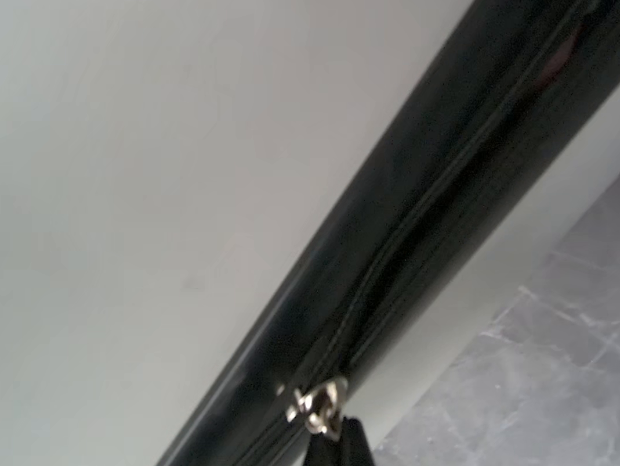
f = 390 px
[request] Which one is more distant from the lens: the surface at (587, 366) or the surface at (400, 451)?
[reply] The surface at (400, 451).
[request] Please tell me the depth of the surface at (540, 423) as seen from the camera. Answer in m.
[reply] Roughly 0.18 meters.
[request] What's the camera's distance to the surface at (479, 343)? Answer in m.
[reply] Roughly 0.20 meters.
[request] Estimate the true distance between the surface at (578, 407) and the surface at (587, 366). Answer in m.
[reply] Roughly 0.02 meters.
[request] Estimate depth: the surface at (578, 407). Answer in m.
[reply] Roughly 0.17 meters.
[request] From where this photo was taken, how far away is the surface at (448, 442)? Answer in m.
[reply] Roughly 0.21 meters.
[request] How far is the surface at (461, 377) from where the picture was taken? Answer in m.
[reply] Roughly 0.21 meters.
[request] what is distance between the surface at (540, 423) and the surface at (448, 442)
Answer in m.
[reply] Roughly 0.05 meters.
